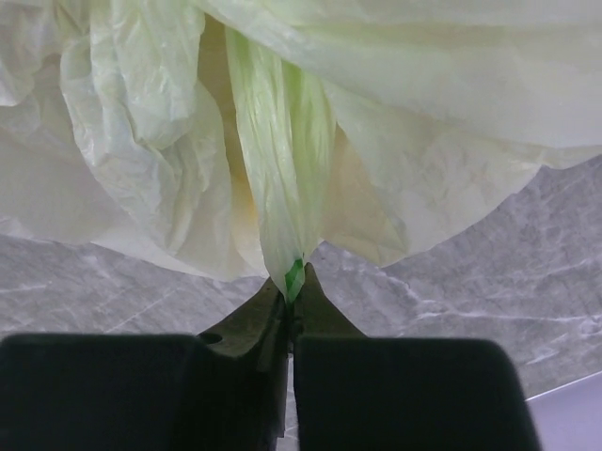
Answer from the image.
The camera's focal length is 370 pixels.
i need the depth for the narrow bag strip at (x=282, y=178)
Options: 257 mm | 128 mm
128 mm

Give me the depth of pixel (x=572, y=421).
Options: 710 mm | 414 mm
414 mm

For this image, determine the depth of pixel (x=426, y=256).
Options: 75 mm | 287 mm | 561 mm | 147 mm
287 mm

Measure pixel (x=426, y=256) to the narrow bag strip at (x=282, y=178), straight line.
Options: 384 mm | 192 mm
192 mm

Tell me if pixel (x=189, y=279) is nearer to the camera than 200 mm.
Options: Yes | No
No

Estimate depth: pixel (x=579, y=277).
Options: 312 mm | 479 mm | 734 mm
312 mm

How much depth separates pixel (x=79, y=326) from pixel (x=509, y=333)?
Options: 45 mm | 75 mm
45 mm

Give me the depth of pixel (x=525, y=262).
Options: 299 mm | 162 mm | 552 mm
299 mm

